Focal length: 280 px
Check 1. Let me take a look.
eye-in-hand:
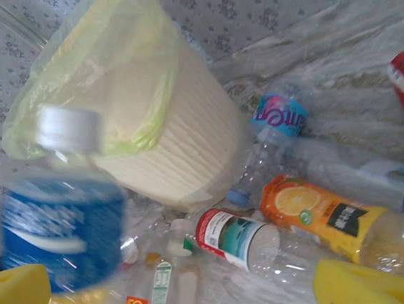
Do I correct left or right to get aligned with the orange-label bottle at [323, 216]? right
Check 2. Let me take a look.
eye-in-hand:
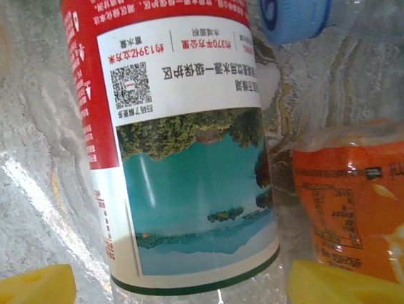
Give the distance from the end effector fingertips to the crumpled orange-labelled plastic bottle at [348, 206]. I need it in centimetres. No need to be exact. 6
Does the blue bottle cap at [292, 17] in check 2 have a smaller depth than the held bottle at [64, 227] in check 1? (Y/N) Y.
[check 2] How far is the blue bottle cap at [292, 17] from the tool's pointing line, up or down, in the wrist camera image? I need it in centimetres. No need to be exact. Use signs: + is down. -8
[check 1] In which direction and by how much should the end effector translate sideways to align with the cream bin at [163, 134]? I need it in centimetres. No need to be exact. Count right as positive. -2
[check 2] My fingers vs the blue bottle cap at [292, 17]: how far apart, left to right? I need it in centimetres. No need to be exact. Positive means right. 4
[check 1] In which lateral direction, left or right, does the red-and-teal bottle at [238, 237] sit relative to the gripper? right
